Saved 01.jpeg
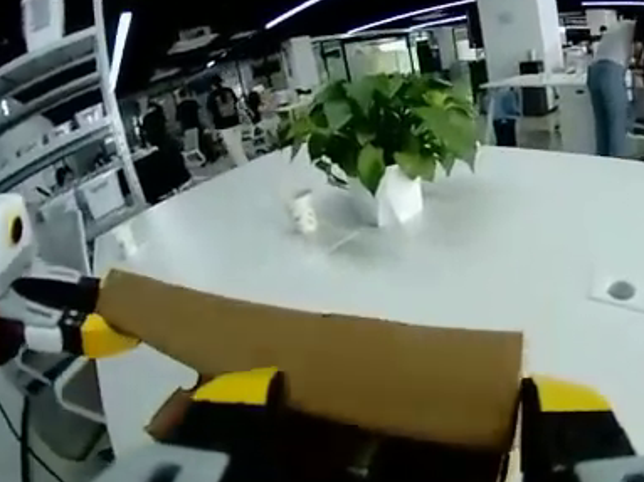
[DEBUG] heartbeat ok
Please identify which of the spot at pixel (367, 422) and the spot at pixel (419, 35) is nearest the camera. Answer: The spot at pixel (367, 422).
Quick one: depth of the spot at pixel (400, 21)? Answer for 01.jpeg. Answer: ~5.26 metres.
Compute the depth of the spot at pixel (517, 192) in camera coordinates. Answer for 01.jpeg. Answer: ~0.68 metres.
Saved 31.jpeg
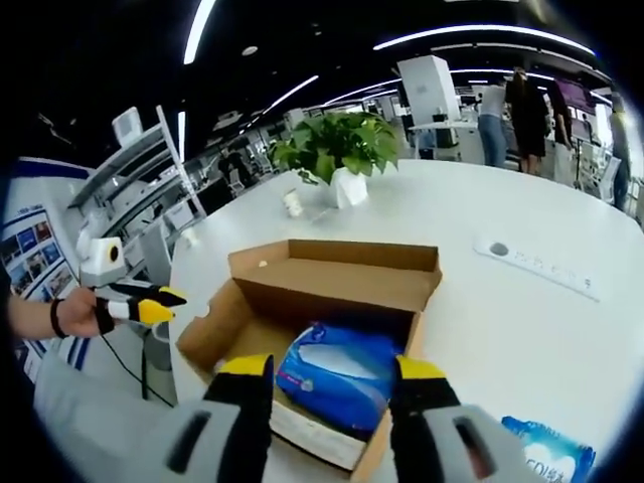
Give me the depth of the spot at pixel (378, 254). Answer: ~0.34 metres.
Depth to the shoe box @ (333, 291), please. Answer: ~0.24 metres.
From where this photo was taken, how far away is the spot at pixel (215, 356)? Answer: ~0.28 metres.
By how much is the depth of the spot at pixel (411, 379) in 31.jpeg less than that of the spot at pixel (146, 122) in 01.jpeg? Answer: 4.93 metres.
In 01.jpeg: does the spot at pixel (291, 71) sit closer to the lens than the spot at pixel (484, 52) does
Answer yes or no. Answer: No.
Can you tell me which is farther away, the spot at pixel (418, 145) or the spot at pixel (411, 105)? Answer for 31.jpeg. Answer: The spot at pixel (411, 105).
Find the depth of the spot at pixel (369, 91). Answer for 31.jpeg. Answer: ~4.65 metres.
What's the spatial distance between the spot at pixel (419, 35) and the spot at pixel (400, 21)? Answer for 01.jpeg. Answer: ~0.48 metres.
